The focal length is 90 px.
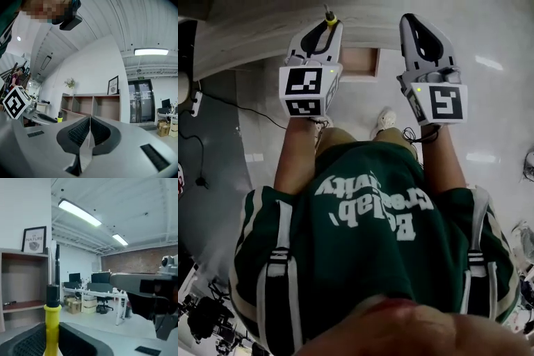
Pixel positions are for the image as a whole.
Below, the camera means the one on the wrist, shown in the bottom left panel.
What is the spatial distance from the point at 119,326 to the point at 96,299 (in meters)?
1.288

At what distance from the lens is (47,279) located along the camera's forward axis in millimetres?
454

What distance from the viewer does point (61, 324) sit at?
88 mm

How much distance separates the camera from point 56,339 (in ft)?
0.268

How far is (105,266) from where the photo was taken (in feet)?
17.873

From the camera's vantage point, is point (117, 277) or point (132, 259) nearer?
point (117, 277)

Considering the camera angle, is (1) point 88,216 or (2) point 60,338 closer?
(2) point 60,338

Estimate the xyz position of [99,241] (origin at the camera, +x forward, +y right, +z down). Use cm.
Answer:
(418.7, 50.9, -110.7)

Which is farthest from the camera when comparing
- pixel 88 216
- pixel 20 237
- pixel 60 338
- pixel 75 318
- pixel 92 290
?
pixel 92 290

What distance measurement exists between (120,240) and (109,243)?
1120 millimetres

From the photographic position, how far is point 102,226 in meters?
3.108

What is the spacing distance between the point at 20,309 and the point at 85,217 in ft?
7.055

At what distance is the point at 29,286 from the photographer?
46.0 centimetres

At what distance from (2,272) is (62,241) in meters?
3.555

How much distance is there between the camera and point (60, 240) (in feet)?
11.774

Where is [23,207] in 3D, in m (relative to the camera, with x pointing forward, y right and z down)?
(0.478, -0.423, -0.464)

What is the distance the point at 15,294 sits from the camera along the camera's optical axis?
0.380m
